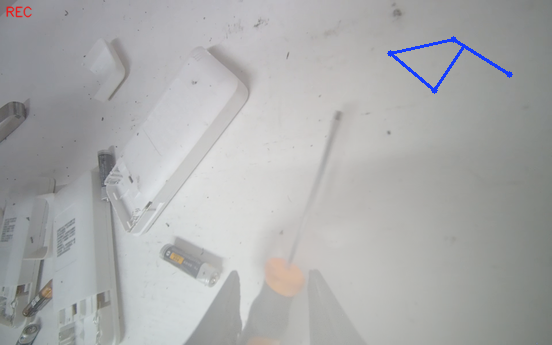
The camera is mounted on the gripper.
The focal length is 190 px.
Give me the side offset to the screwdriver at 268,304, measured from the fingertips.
left by 0.2 centimetres
